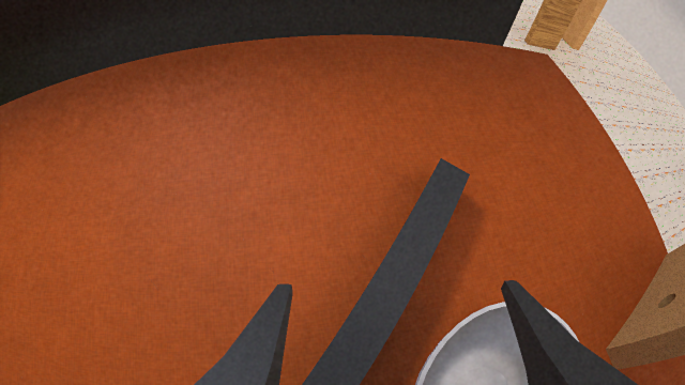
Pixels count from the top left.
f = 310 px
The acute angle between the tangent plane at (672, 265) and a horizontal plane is 90 deg.
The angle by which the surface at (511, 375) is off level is 10 deg.
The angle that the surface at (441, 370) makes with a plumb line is 48 deg.
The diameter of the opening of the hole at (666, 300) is 0.9 inches.
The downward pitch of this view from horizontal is 59 deg.
